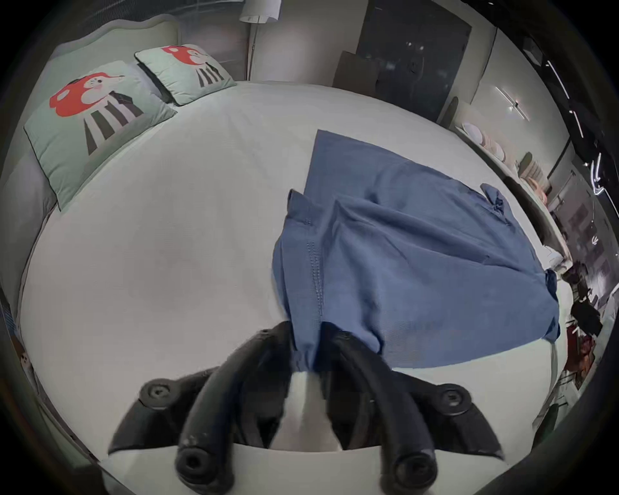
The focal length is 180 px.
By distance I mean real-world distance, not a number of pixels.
Query: If I drew a straight line from the point at (297, 135) to the point at (360, 150), how long would it be?
Result: approx. 11.5 cm
Query: Of the point at (297, 135) and the point at (445, 116), which is a longer way from the camera?
Result: the point at (445, 116)
Query: I'm trying to figure out if the point at (211, 254) or the point at (371, 179) is closer to the camera. Which?
Result: the point at (211, 254)
Query: Distance of the point at (415, 241) from the lens?
Result: approx. 19.6 cm
Query: Depth to the point at (360, 150), please.
Result: approx. 27.5 cm
Query: Distance of the point at (415, 241) relative to the point at (371, 179)?
Result: approx. 10.6 cm
Query: Let me know the depth of the point at (279, 216).
Result: approx. 17.5 cm
